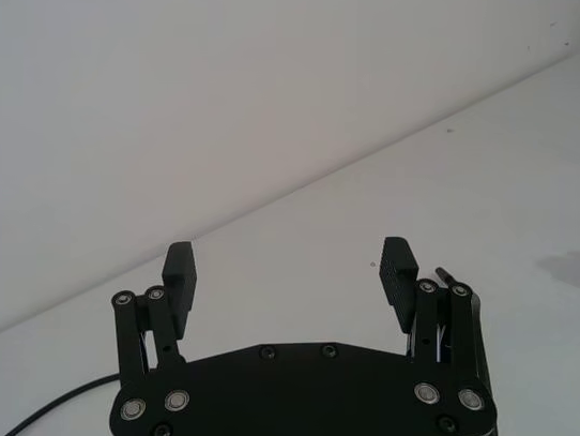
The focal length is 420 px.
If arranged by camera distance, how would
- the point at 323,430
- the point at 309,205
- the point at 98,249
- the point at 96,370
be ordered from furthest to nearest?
the point at 309,205
the point at 98,249
the point at 96,370
the point at 323,430

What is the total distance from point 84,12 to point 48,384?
310mm

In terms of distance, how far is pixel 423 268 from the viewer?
35.6 cm

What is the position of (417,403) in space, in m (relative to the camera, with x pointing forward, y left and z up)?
(0.098, -0.030, -0.043)

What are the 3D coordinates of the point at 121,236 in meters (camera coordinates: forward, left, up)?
(0.442, 0.179, -0.019)

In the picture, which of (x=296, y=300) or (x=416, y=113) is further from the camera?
(x=416, y=113)

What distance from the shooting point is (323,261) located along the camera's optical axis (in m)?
0.395

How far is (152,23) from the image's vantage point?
1.223ft

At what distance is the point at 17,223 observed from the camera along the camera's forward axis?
38.6 cm

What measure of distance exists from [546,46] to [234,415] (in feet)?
2.420

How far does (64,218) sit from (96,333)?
11.7cm

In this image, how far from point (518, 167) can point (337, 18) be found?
0.248 meters

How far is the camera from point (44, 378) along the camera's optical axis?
348mm

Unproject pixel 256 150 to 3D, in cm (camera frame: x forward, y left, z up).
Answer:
(47.7, 3.8, 7.6)

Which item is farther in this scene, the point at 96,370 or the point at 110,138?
the point at 110,138

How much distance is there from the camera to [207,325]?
0.358 m

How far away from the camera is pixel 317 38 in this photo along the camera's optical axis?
0.457m

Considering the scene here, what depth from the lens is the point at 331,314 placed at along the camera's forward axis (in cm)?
33.6

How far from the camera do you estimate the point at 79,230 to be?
1.371 ft

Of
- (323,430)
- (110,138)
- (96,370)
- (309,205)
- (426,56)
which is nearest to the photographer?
(323,430)

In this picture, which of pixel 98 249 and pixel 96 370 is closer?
pixel 96 370

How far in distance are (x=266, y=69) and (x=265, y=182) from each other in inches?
5.03

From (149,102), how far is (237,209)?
15.8 cm
